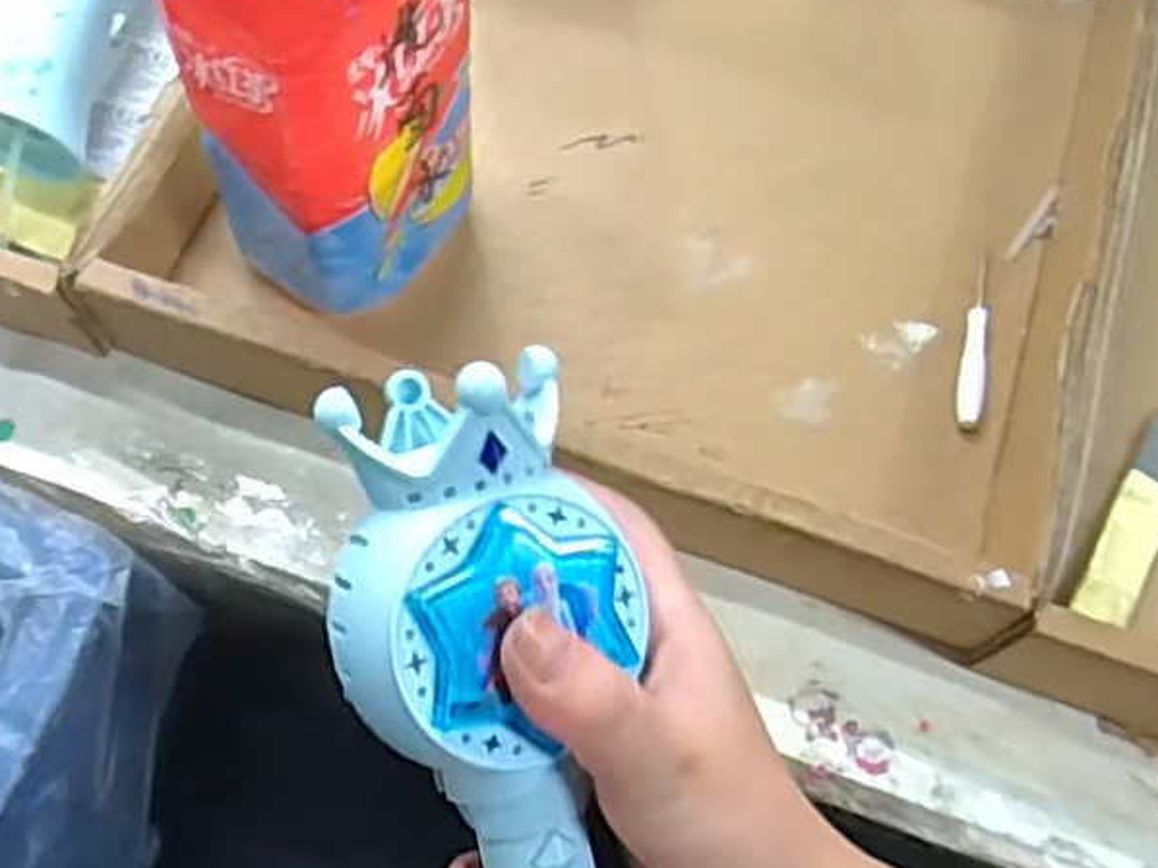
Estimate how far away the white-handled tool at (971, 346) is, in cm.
45.8
